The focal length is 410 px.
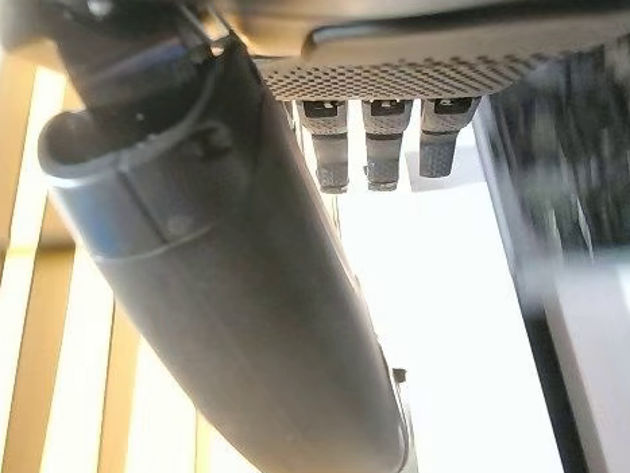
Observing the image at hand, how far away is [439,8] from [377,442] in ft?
0.260

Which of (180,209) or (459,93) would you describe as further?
(459,93)

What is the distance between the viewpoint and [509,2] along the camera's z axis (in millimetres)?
50

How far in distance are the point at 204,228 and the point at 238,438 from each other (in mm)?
47

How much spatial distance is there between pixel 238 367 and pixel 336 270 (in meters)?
0.023

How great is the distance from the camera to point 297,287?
0.064 meters

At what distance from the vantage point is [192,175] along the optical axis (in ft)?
0.183

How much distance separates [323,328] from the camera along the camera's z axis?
0.223ft

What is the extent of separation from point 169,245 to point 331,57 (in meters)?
0.037

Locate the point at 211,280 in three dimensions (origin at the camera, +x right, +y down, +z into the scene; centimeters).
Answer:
(-1.5, 0.7, 6.2)

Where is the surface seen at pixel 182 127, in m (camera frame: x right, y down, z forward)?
(-0.016, -0.014, 0.052)

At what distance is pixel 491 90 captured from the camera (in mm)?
82

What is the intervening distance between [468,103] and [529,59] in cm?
5.2

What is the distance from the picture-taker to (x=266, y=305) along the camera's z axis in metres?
0.064

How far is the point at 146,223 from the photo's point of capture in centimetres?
5.9

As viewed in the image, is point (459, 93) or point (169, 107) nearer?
point (169, 107)

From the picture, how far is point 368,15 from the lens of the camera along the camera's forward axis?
51 mm

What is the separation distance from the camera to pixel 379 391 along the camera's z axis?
80mm

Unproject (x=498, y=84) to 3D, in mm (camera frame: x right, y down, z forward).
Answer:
(35, -29, 77)
